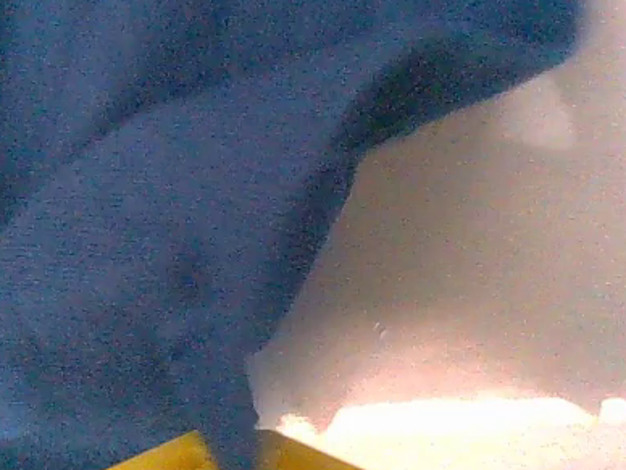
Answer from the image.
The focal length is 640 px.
**Question:** Please tell me whether point (431, 425) or point (559, 33) is farther from the camera. Use a full sentence.
**Answer:** Between point (431, 425) and point (559, 33), the one lying at greater depth is point (431, 425).

**Question:** Of point (241, 120) and point (91, 86), which sits deeper in the scene? Use a full sentence.
**Answer:** Of point (241, 120) and point (91, 86), the more distant from the viewpoint is point (91, 86).

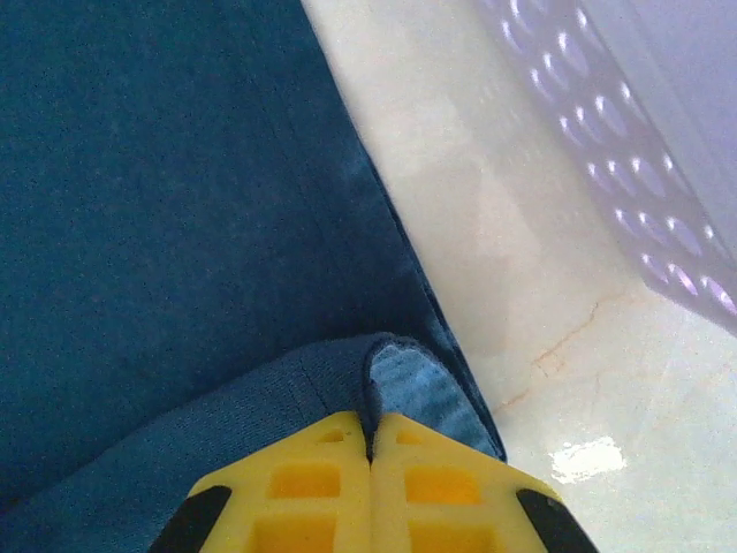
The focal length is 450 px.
**Question:** Please tell me whether point (78, 388) or point (617, 335) is farther from the camera. Use a full sentence.
**Answer:** Between point (78, 388) and point (617, 335), the one lying at greater depth is point (78, 388).

**Question:** Of point (461, 96) and point (498, 504), which sits deeper in the scene? Use a full sentence.
**Answer:** Of point (461, 96) and point (498, 504), the more distant from the viewpoint is point (461, 96).

